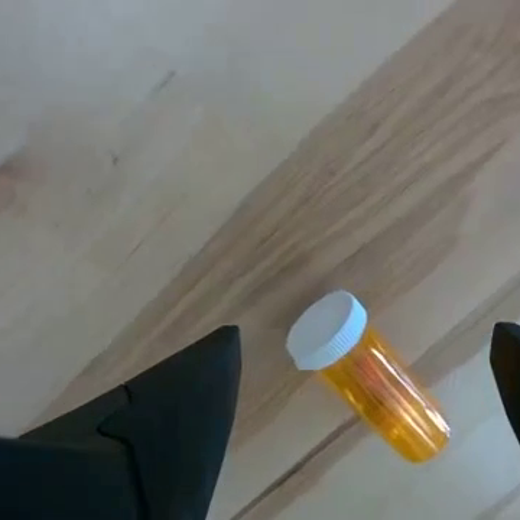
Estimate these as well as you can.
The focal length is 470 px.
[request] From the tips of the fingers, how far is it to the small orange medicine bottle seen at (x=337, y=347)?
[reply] 29 mm
